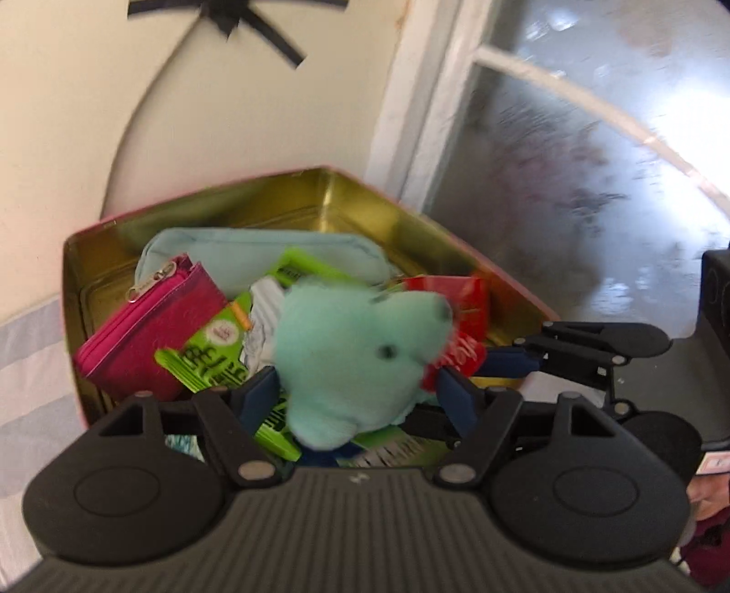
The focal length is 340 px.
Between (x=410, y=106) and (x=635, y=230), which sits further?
(x=410, y=106)

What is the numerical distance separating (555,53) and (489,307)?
31.4 centimetres

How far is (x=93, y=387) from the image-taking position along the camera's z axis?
0.451 feet

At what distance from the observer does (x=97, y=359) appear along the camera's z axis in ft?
0.448

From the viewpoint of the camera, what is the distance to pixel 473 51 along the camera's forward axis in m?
0.336

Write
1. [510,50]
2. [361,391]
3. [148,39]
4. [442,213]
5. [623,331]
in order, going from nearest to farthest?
1. [361,391]
2. [623,331]
3. [148,39]
4. [510,50]
5. [442,213]

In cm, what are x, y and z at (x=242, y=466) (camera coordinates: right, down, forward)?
(-2.3, 3.5, 6.0)

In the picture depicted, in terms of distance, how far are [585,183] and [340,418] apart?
38.1 centimetres

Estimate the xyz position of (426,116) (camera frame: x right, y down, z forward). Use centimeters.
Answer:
(9.8, -25.0, 42.3)

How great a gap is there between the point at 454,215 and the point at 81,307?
0.472 m

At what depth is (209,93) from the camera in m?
0.253

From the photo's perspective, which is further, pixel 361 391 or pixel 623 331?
pixel 623 331

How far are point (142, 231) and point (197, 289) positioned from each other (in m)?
0.145

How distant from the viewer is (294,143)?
14.33 inches

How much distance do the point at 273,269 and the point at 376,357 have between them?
0.413 feet

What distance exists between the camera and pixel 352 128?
413 millimetres

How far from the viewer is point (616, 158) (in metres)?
0.276

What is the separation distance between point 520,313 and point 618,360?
5.23 inches

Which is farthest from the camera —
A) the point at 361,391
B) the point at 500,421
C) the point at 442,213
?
the point at 442,213

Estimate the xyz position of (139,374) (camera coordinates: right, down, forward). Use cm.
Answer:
(-11.9, 4.4, 15.6)

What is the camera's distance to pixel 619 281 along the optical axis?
0.325 metres

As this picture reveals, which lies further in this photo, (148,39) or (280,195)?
(280,195)

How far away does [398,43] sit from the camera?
0.353 metres
